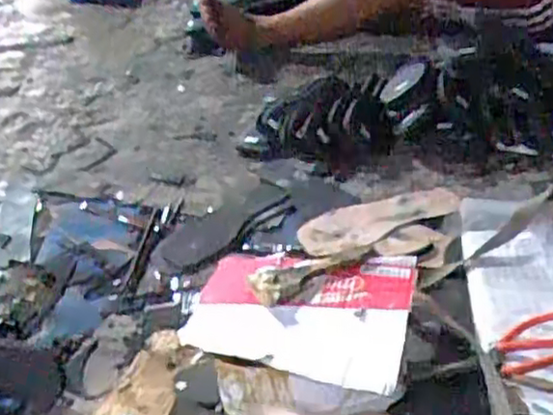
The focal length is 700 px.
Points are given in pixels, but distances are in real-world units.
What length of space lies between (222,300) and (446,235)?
1.231ft

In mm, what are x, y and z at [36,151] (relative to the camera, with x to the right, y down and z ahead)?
(-413, -97, 1205)

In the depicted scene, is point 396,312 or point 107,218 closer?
point 396,312

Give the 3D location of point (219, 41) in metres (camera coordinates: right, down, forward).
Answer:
(-0.115, -0.333, 1.412)

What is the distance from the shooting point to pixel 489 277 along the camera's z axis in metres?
0.84

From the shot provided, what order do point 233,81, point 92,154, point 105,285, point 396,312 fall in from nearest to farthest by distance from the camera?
point 396,312
point 105,285
point 92,154
point 233,81

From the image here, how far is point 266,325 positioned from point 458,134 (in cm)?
60.1

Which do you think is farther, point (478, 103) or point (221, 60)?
point (221, 60)

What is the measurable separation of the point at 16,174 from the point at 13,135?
18.9 centimetres

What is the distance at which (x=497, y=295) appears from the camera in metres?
0.81

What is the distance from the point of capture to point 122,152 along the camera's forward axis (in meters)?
1.15

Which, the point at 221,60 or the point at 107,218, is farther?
the point at 221,60

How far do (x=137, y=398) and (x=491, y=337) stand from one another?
0.38 m

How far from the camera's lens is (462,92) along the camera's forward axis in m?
1.14

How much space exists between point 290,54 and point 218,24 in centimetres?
18.1

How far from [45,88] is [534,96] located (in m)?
0.93

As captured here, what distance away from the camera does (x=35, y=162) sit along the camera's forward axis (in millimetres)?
1158

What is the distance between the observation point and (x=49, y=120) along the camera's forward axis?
1325 mm

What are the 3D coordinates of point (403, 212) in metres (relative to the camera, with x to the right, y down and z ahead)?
(0.181, 0.008, 0.997)

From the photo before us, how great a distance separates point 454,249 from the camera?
0.94 metres

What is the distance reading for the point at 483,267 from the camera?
2.797ft

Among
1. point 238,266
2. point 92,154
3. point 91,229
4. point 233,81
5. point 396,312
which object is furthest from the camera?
point 233,81

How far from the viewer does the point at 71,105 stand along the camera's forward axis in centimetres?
134.3
